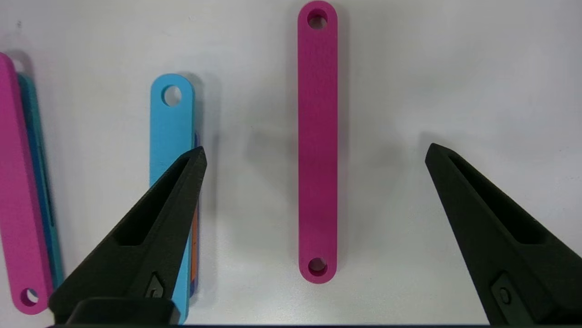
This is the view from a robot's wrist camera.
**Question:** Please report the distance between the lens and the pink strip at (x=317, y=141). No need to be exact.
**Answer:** 0.13 m.

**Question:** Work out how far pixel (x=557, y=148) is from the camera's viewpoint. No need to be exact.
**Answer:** 0.13 m.

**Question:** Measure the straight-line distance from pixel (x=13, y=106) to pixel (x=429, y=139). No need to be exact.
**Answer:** 0.20 m.

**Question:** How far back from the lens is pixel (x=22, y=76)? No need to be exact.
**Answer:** 0.15 m.

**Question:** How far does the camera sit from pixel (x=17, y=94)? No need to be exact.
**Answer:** 0.14 m.

